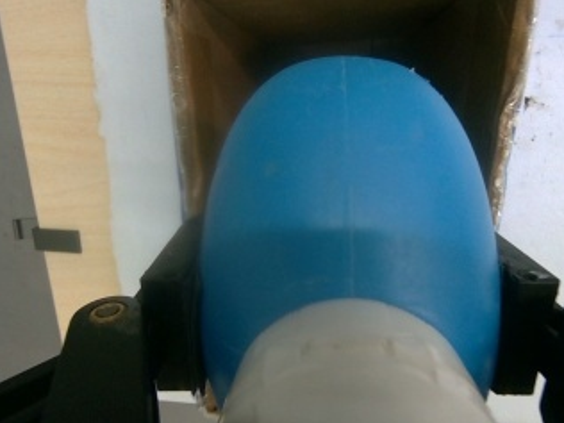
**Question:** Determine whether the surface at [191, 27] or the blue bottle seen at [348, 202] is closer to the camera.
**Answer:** The blue bottle seen at [348, 202].

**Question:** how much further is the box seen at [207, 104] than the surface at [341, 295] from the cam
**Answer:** Approximately 0.071m.

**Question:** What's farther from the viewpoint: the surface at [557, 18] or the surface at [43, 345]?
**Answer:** The surface at [43, 345].

